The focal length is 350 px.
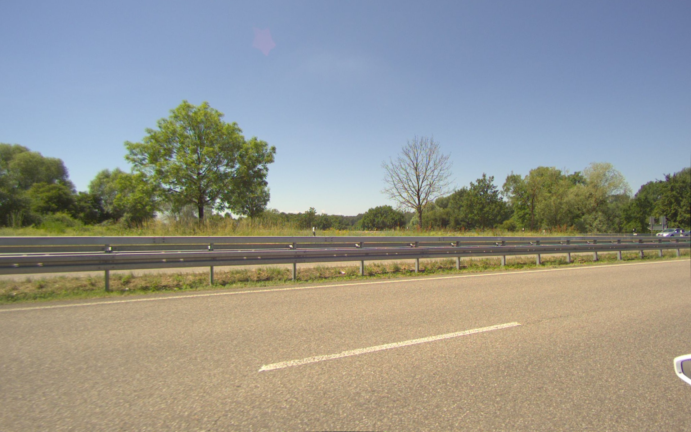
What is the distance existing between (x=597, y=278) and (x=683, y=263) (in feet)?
23.5

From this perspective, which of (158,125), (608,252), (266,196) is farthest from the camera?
(266,196)

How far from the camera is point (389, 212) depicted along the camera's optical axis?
261 feet

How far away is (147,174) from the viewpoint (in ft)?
89.5

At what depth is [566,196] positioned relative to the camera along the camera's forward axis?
5144 centimetres

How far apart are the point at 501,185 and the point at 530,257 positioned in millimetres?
42161

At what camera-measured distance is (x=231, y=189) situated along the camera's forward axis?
994 inches

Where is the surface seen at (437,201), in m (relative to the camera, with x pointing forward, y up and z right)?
(34.59, 1.61, 8.74)

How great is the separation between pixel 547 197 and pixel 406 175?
27447mm

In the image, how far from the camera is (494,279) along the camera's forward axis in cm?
891

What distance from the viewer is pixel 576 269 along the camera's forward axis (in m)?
11.2

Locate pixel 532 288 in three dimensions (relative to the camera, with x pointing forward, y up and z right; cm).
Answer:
(776, -148, 402)

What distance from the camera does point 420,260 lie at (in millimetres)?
11999

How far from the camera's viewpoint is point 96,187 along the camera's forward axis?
50277mm

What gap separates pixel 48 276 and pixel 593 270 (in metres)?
14.2

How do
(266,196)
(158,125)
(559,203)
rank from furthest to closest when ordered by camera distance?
1. (559,203)
2. (266,196)
3. (158,125)

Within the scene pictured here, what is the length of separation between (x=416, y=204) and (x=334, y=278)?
28.1 m

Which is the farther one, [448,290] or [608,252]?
[608,252]

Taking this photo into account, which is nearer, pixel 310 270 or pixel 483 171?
pixel 310 270

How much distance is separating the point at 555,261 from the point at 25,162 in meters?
78.4

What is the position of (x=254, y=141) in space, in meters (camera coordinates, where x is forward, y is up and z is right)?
(24.58, 5.16, -6.50)

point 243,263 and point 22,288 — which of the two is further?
point 243,263

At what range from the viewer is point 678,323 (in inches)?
215
